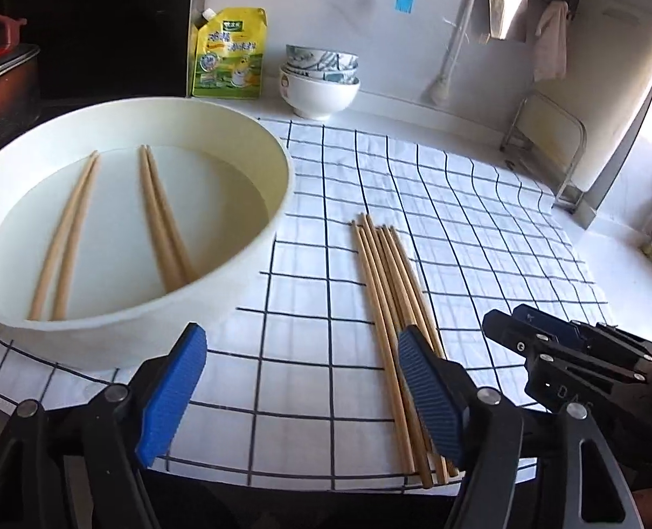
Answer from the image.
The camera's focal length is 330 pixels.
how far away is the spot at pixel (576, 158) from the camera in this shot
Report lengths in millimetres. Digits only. 428
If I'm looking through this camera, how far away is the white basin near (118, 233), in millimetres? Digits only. 224
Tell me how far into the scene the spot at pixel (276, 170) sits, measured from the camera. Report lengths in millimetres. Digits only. 258
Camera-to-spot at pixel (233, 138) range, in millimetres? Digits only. 299
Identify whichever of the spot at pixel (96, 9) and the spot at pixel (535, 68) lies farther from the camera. spot at pixel (535, 68)
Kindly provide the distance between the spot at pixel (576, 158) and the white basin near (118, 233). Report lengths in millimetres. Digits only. 656
